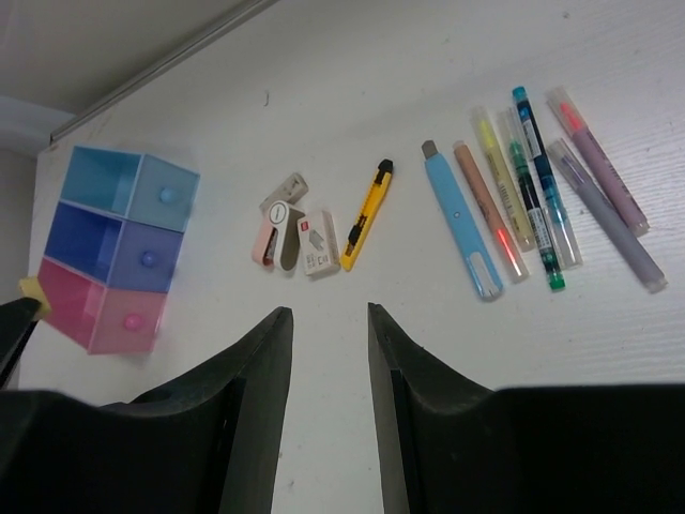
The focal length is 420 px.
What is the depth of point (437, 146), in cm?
35.5
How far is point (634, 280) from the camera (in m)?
0.268
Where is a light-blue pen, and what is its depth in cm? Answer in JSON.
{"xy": [482, 268], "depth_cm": 31.0}
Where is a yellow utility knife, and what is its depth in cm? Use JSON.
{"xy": [379, 186], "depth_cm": 37.0}
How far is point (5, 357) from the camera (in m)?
0.300
